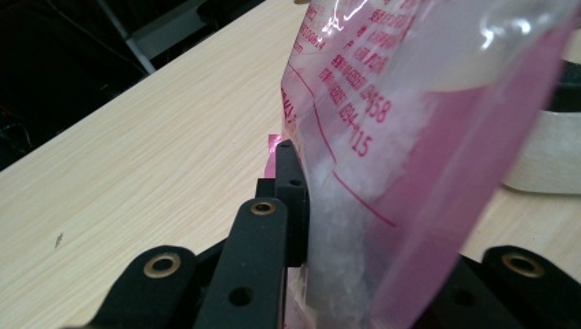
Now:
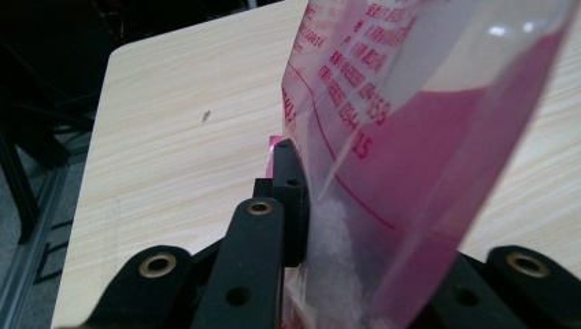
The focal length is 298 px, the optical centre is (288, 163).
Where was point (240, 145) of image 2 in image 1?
[88, 263]
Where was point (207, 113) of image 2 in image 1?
[59, 236]
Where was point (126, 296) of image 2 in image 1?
on the gripper
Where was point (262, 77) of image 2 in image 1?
[110, 178]
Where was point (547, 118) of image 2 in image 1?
hidden
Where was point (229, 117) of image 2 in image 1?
[79, 234]
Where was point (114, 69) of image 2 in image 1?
out of view
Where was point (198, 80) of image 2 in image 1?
[52, 202]
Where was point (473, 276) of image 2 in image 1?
on the gripper
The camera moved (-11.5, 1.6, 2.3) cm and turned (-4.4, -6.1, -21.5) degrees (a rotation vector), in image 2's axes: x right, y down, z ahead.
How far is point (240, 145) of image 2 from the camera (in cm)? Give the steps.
In image 1: (88, 263)
Lens distortion: small
Without the rotation = (88, 263) rotated by (4.4, 6.1, 21.5) degrees = (116, 165)
Shift in x = 116 − 240 = -124 px
Pixels from centre = 116 − 288 = -172 px
Depth = (focal length × move right − pixels from centre × move ahead) / shift = (298 × (-11.5) − (-172) × 2.3) / (-124) = (-3427 − (-395.6)) / (-124) = -3031.4 / (-124) = 24.4 cm
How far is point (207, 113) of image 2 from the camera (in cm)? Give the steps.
In image 1: (59, 236)
Lens distortion: small
Without the rotation = (59, 236) rotated by (4.4, 6.1, 21.5) degrees = (101, 132)
Shift in x = 101 − 207 = -106 px
Pixels from centre = 101 − 288 = -187 px
Depth = (focal length × move right − pixels from centre × move ahead) / shift = (298 × (-11.5) − (-187) × 2.3) / (-106) = (-3427 − (-430.1)) / (-106) = -2996.9 / (-106) = 28.3 cm
